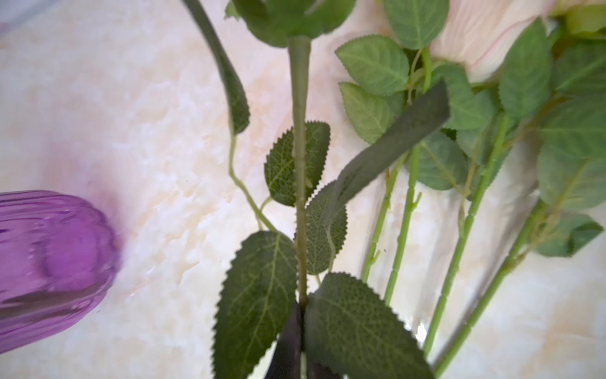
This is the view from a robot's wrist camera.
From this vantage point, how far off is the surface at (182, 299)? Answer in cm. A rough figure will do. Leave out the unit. 18
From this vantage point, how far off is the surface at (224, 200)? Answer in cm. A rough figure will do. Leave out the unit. 18
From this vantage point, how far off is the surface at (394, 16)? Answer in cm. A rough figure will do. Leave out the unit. 14
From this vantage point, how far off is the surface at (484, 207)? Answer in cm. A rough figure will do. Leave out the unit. 16
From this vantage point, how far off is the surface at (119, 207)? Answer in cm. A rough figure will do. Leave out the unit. 19
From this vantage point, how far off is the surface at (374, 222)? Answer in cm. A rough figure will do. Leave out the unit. 17
